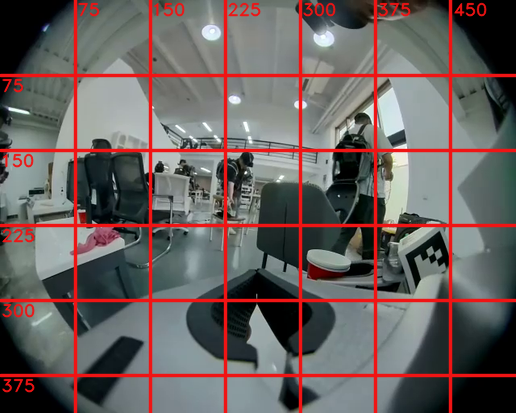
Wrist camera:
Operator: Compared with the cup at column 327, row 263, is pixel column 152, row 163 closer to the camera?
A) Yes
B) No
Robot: B)
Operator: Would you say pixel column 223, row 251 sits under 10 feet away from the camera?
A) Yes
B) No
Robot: A)
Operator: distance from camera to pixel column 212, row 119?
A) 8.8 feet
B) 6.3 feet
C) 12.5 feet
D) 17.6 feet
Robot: D)
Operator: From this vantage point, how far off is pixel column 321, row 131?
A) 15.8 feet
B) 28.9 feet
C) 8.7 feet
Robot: A)
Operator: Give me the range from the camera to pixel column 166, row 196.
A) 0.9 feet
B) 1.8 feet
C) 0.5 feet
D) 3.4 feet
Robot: D)
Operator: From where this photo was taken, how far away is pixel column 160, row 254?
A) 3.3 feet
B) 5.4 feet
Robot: A)
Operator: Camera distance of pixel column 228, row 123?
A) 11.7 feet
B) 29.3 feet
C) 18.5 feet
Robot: C)
